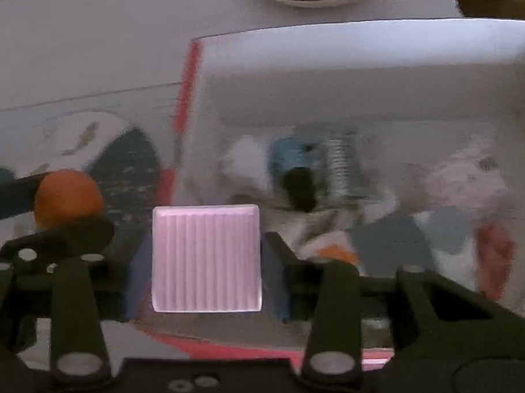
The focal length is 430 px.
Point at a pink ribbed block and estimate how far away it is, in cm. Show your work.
Location: (205, 250)
Edge pixels: (205, 206), (207, 312)
Size in the image = sqrt((207 - 205)**2 + (312 - 206)**2) = 106 px
Actual size ~ 3.7 cm
Distance from the camera = focal length * actual size / size in the image = 430 * 3.7 / 106 = 15.0 cm
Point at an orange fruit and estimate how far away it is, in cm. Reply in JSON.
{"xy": [68, 195], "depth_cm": 17.9}
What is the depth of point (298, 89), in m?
0.339
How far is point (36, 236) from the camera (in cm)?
16.1
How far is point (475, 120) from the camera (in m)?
0.323
